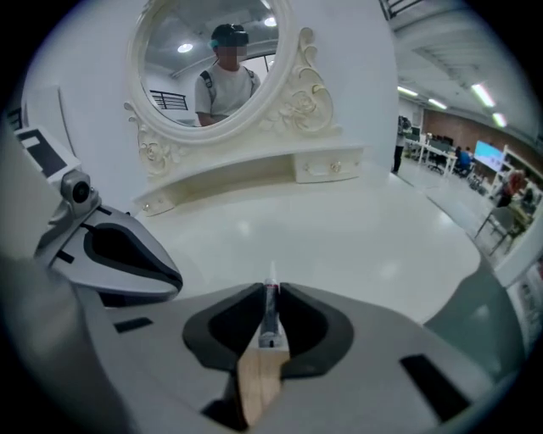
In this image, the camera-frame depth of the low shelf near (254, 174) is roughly 39.0 cm.
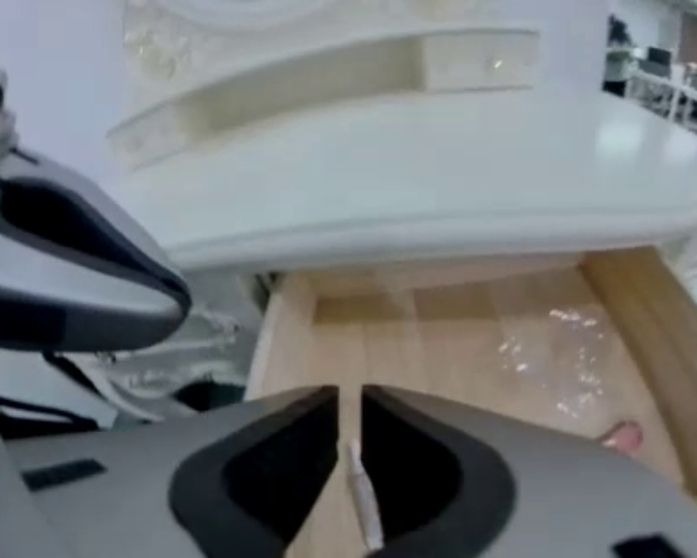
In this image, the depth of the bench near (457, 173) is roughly 14.8 cm.
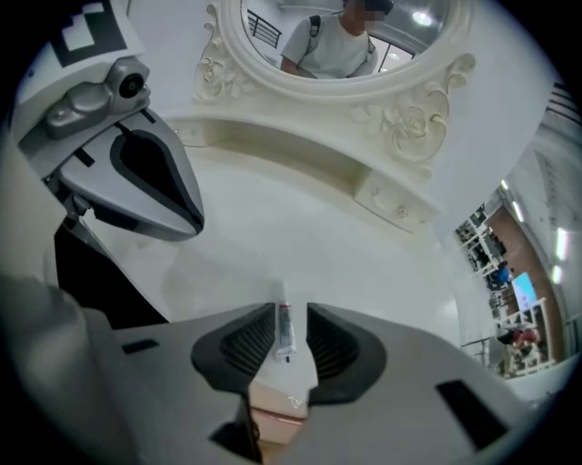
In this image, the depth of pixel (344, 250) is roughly 18.3 cm.
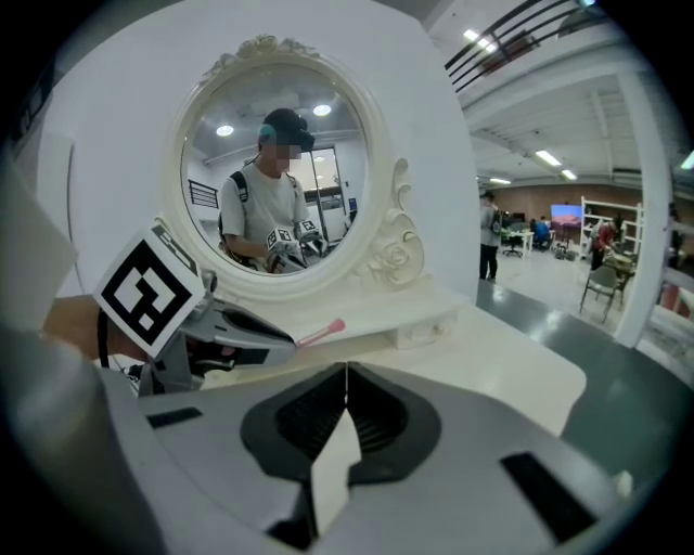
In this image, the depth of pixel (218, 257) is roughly 32.4 cm.
